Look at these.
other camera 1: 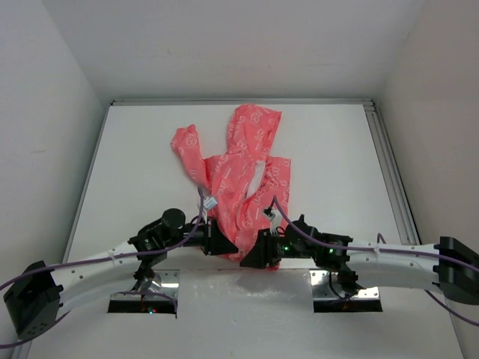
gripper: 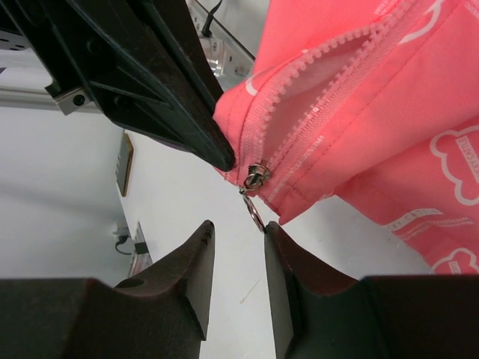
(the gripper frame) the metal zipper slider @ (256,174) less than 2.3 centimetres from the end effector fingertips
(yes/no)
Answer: No.
